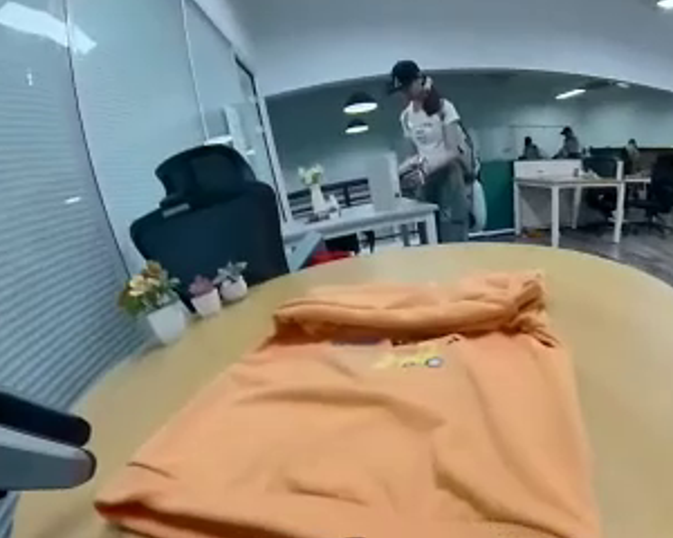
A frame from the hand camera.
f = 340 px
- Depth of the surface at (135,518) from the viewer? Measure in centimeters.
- Estimated at 19.6 cm.
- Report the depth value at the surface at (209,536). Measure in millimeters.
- That's 169 mm.
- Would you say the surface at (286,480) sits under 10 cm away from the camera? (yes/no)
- No
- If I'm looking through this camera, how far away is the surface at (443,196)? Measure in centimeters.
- Its depth is about 206.2 cm.
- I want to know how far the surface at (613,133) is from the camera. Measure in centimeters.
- 419.2 cm or so.
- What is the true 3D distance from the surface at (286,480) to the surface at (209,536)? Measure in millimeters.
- Looks like 61 mm.
